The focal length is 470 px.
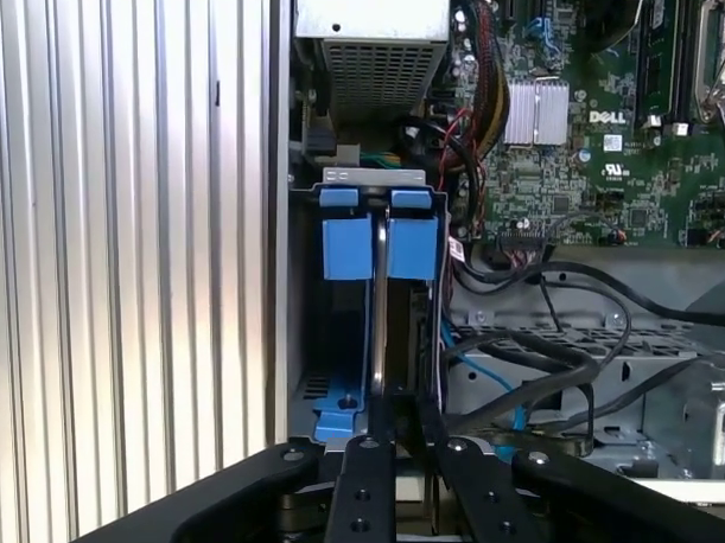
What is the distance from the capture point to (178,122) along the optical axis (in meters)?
0.348

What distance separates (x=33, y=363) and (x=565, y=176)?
42.3 centimetres

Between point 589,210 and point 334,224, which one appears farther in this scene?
point 589,210

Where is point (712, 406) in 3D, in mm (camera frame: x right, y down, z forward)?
(163, 63, 216)

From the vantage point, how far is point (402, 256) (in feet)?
0.675

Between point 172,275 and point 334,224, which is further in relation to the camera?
point 172,275

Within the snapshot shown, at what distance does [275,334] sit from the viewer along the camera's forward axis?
200mm

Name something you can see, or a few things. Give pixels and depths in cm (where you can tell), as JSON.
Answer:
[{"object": "disk", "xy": [404, 339], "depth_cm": 21.5}, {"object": "cables", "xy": [555, 349]}]

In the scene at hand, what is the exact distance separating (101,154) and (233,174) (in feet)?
0.322

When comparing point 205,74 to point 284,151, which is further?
point 205,74

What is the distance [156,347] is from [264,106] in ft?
0.659

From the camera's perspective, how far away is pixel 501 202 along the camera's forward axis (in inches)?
13.39

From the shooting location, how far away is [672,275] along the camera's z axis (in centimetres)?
35.9

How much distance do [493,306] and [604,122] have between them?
156 millimetres

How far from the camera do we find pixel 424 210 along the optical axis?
0.678ft

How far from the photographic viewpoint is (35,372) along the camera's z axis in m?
0.356

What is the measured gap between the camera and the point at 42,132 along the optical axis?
1.128 ft

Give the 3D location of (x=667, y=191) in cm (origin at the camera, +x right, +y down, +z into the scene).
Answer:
(22.5, -5.9, 34.3)
